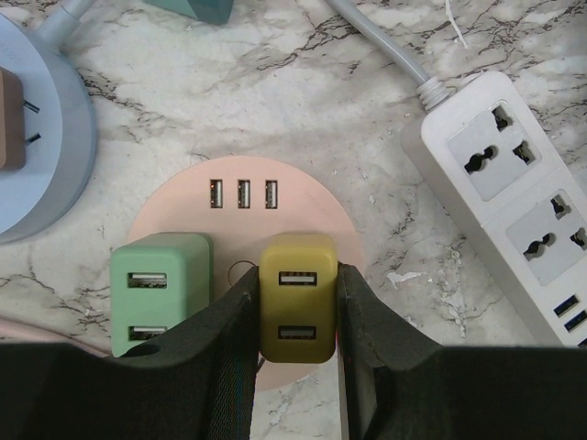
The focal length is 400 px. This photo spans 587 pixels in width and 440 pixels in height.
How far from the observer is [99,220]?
0.21 metres

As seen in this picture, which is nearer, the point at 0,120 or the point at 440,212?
the point at 0,120

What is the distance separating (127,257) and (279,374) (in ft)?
0.30

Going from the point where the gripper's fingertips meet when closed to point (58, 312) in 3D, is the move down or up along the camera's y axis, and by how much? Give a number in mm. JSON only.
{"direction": "down", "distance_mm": 27}

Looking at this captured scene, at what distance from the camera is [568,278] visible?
0.578 feet

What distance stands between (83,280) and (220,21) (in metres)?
0.15

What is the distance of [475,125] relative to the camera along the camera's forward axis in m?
0.17

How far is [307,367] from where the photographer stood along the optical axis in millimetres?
183

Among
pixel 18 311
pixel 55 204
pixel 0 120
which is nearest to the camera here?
pixel 0 120

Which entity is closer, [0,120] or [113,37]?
[0,120]

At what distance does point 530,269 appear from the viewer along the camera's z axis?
0.578 feet

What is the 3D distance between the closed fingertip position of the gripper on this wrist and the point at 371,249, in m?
0.07

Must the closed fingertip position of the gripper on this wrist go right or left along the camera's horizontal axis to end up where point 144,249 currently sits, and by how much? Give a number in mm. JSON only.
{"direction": "left", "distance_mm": 51}

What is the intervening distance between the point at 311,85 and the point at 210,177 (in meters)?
0.07

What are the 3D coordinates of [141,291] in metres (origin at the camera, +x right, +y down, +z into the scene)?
(-0.049, 0.023, 0.132)

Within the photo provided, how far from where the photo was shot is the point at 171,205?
0.579 ft

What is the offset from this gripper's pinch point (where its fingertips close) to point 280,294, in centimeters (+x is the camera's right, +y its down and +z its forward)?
(-0.7, 0.4, -2.1)

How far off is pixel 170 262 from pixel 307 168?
9.5 centimetres

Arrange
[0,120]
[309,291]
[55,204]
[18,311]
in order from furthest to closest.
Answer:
1. [18,311]
2. [55,204]
3. [0,120]
4. [309,291]

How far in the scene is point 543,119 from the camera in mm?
201

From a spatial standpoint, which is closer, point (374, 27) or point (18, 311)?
point (374, 27)

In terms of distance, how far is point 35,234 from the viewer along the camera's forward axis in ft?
0.68

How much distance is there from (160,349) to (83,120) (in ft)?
0.50

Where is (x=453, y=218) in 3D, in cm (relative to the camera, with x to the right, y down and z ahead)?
(8.3, -0.1, 20.2)

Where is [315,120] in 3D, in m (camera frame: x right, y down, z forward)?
(0.011, -0.050, 0.202)

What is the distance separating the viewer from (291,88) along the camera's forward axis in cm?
20.1

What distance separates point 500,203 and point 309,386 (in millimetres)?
135
